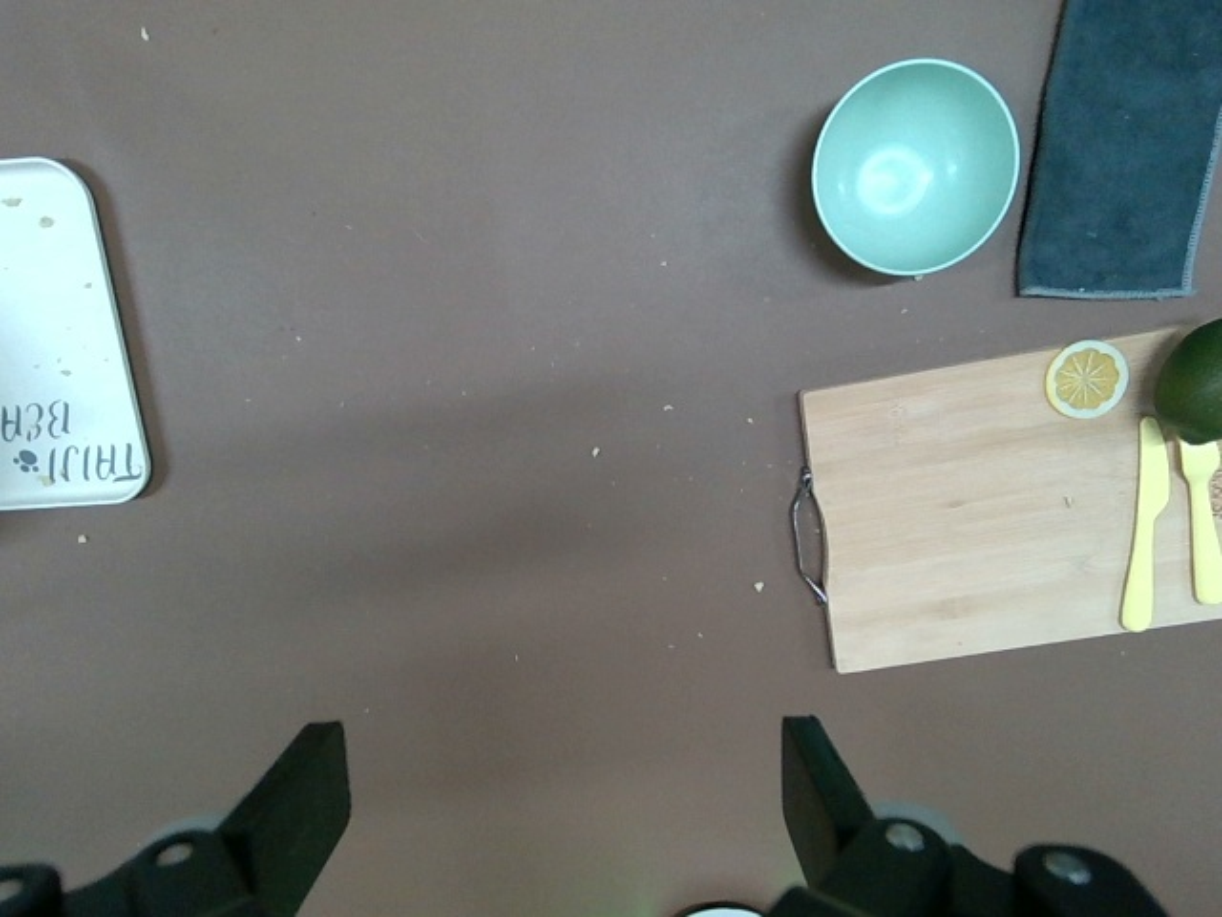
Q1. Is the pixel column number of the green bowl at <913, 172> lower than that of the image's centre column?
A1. no

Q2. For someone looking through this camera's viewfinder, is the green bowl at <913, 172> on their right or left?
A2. right

